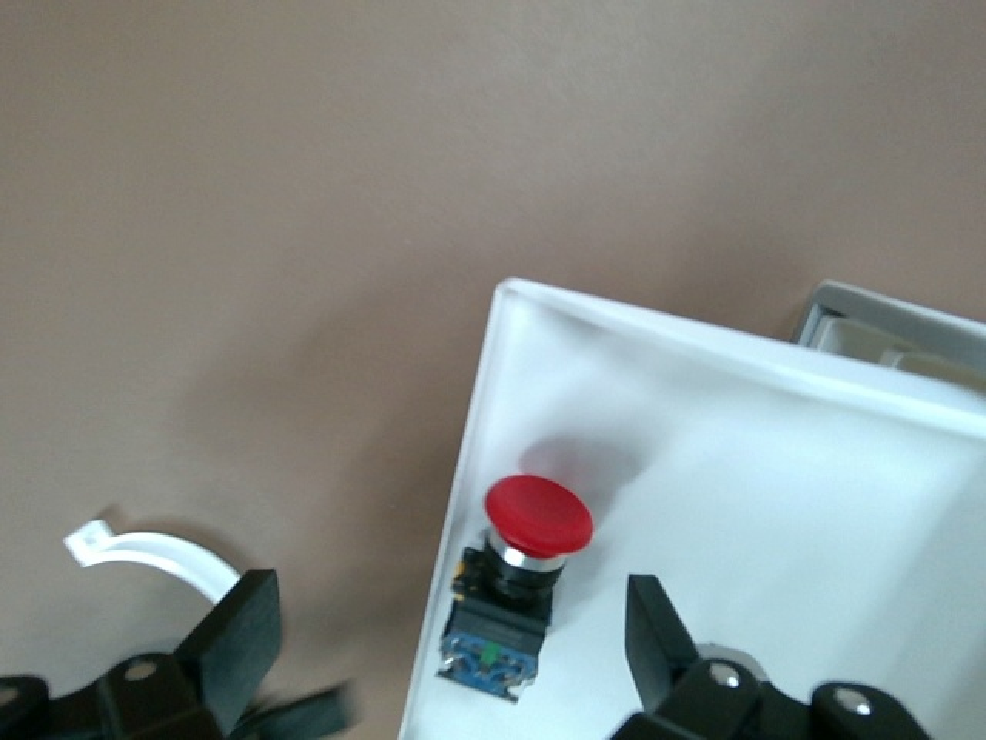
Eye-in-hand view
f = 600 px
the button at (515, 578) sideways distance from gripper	Right by 1.8cm
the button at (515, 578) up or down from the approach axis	Down
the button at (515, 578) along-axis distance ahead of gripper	4.8cm
